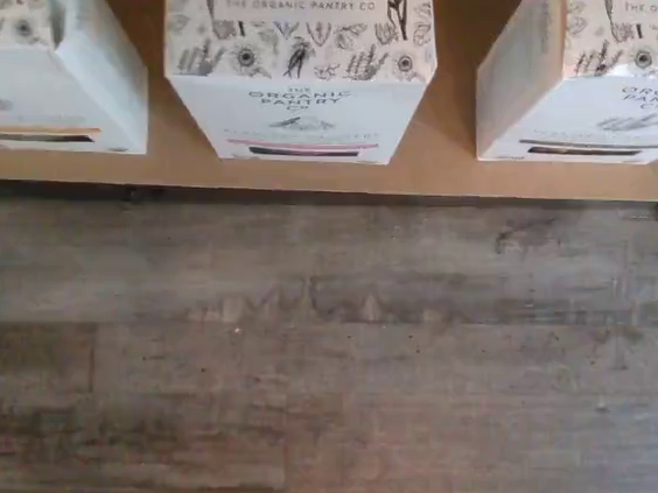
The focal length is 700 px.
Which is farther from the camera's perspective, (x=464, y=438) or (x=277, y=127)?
(x=464, y=438)

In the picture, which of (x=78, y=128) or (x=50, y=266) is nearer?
(x=78, y=128)

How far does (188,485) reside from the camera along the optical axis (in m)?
0.54

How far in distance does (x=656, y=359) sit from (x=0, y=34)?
0.51 m

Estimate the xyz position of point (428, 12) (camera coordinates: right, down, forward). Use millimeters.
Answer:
(44, -104, 316)

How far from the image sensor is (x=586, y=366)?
55.7 cm

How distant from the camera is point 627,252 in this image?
0.57 meters

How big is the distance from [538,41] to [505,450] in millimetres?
330

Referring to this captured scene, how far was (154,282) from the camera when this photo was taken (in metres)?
0.56

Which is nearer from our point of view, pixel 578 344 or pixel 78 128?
pixel 78 128

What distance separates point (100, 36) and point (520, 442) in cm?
41.5

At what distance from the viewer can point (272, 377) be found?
54.9 centimetres

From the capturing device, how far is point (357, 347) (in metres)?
0.55

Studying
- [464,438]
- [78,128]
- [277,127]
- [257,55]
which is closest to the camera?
[257,55]

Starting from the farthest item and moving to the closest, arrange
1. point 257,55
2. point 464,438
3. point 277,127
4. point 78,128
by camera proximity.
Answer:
point 464,438 > point 78,128 > point 277,127 > point 257,55

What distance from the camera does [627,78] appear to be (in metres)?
0.32

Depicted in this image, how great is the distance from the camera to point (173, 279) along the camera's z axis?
55.6 cm

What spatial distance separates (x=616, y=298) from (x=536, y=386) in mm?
97

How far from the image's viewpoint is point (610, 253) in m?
0.57

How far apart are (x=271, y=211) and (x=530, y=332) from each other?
0.23m

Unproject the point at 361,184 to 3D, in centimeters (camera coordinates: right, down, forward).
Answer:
(2.3, -4.4, 50.0)

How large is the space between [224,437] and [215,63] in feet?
1.06

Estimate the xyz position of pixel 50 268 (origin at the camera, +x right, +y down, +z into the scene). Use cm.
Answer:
(-21.7, 1.7, 55.5)
